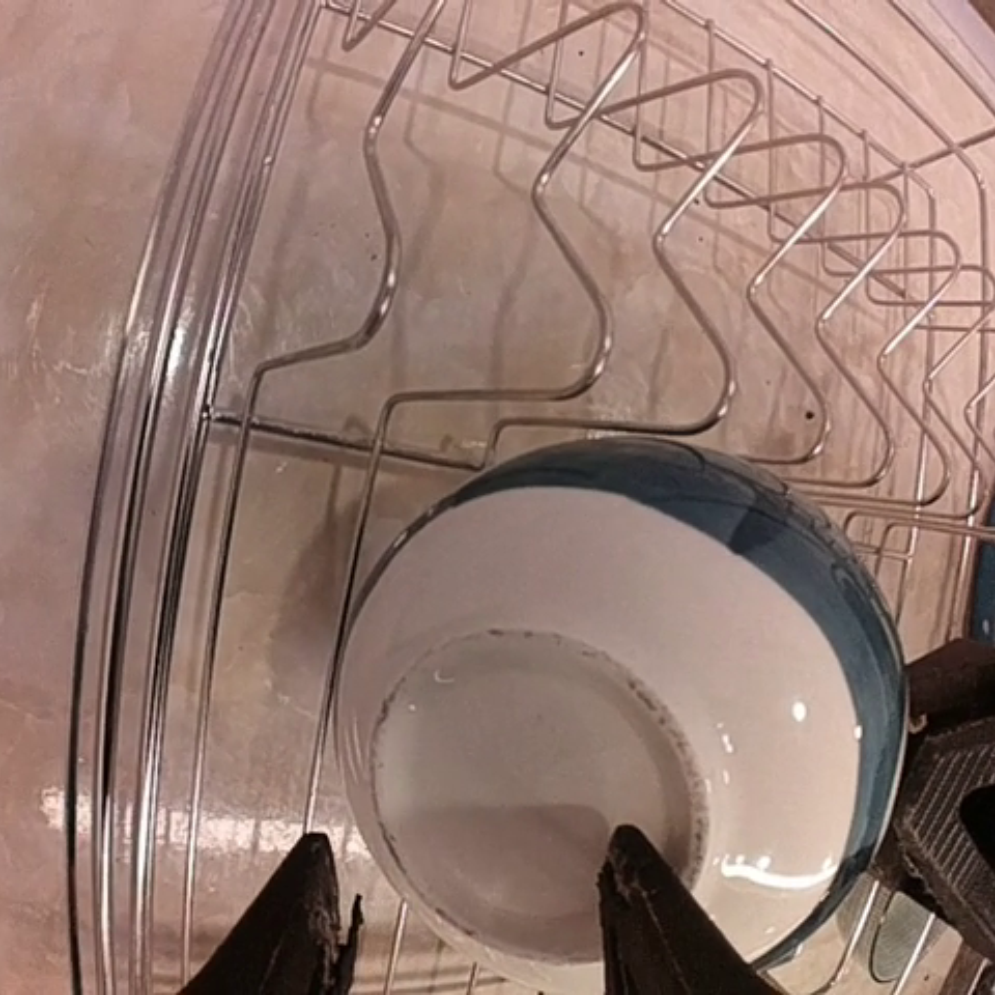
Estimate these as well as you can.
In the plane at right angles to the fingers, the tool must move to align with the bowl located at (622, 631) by 2 cm right and 3 cm up.
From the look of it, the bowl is 9 cm from the camera.
